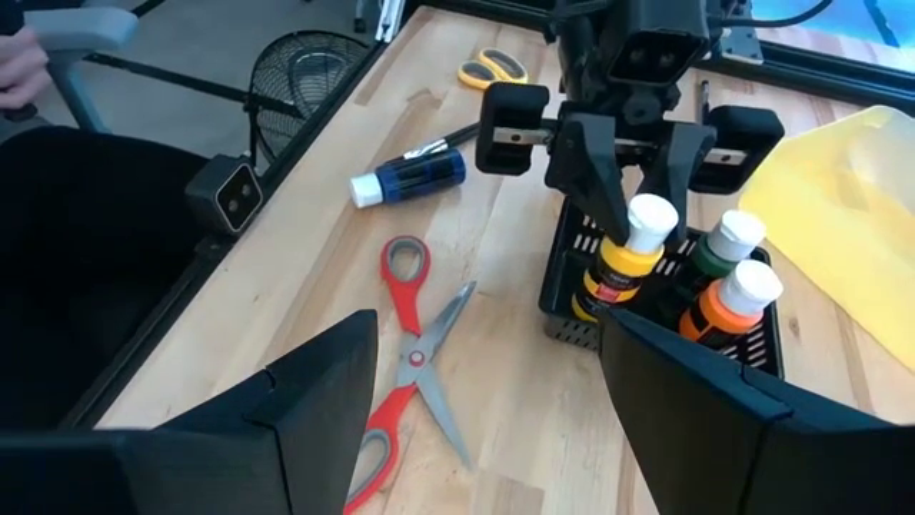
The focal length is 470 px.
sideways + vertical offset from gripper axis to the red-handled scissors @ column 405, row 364 4.4 cm left, then 12.5 cm down
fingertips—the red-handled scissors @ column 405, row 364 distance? roughly 22.0 cm
